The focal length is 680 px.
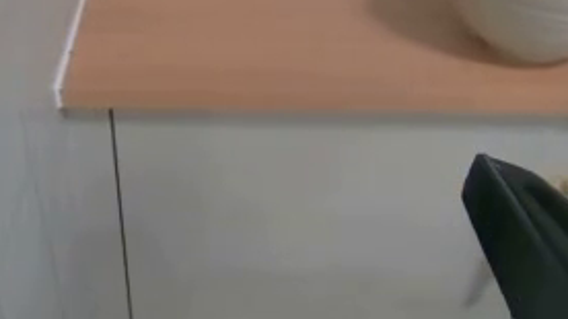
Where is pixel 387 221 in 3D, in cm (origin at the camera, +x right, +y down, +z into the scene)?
(7.5, 4.7, 51.6)

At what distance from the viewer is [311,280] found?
55.5 cm

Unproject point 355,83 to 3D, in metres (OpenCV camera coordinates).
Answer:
(0.044, -0.050, 0.462)

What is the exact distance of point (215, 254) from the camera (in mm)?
526

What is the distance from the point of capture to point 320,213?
1.658 ft

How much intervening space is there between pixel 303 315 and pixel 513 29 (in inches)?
11.01

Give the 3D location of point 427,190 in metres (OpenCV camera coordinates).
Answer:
(0.099, 0.023, 0.500)

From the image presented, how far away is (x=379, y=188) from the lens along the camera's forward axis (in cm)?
49.4

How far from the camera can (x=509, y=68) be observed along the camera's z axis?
1.609ft

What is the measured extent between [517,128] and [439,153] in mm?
51

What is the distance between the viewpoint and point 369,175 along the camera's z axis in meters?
0.49

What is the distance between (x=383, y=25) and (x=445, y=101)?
3.68 inches

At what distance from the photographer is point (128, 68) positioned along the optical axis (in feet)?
1.48

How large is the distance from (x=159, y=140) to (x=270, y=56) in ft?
0.32

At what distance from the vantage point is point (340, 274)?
21.72 inches

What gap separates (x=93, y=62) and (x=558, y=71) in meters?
0.32

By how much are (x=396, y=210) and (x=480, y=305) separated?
14.5 centimetres

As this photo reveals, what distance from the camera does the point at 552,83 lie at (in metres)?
0.48
